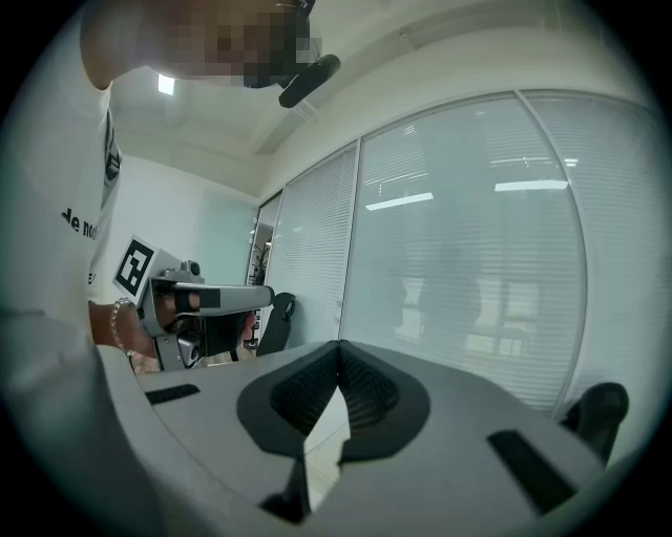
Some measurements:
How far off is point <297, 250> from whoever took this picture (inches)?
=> roughly 48.7 inches
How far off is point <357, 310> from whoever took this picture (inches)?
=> roughly 31.3 inches
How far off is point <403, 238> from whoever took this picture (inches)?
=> roughly 27.0 inches
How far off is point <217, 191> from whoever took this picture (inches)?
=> roughly 70.9 inches
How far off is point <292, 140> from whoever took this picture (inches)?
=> roughly 70.3 inches
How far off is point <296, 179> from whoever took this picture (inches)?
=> roughly 58.4 inches
